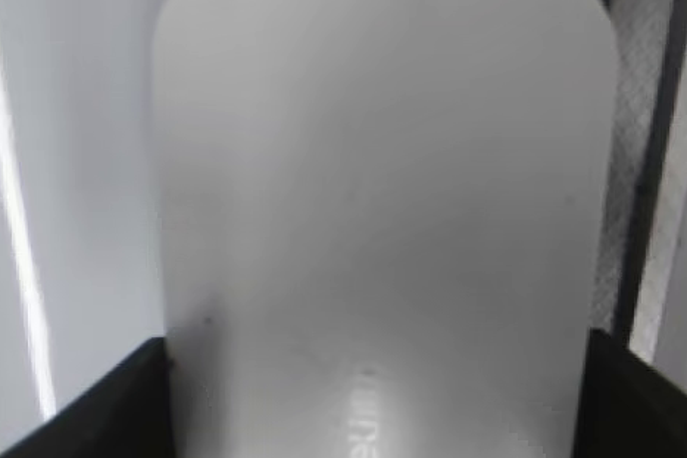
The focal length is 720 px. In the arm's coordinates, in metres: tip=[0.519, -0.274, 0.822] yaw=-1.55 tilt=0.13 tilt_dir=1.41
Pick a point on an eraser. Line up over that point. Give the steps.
Eraser: at (377, 271)
Spot straight below the gripper: (371, 381)
Error right in the image: about 0.003 m
Error up in the image: about 0.027 m
Image right, in the arm's axes = (cos(yaw), sin(yaw)) = (cos(-1.55), sin(-1.55)) = (0.021, -1.000)
Image up, in the arm's axes = (-sin(yaw), cos(yaw)) = (1.000, 0.021)
Move = error right * image right + error up * image up = 0.003 * (0.021, -1.000) + 0.027 * (1.000, 0.021) = (0.027, -0.002) m
Target = tip + move = (0.519, -0.274) + (0.027, -0.002) = (0.546, -0.276) m
Distance to move = sqrt(0.027^2 + (-0.002)^2) = 0.027 m
Lined up to begin with (within 0.02 m)? 0.027 >= 0.02, so no
